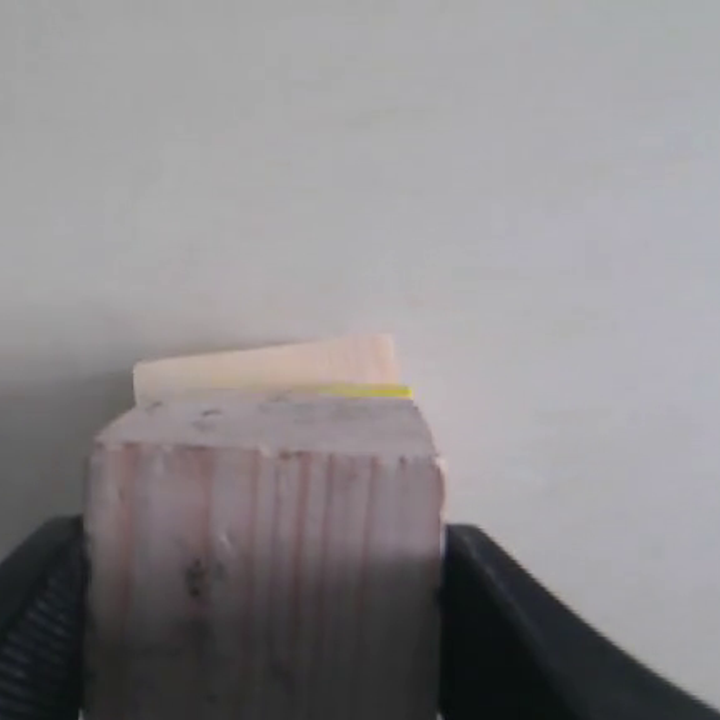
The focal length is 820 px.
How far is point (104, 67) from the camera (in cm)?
31.5
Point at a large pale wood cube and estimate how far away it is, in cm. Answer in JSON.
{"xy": [267, 525], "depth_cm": 10.3}
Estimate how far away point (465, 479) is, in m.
0.32
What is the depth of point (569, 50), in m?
0.33
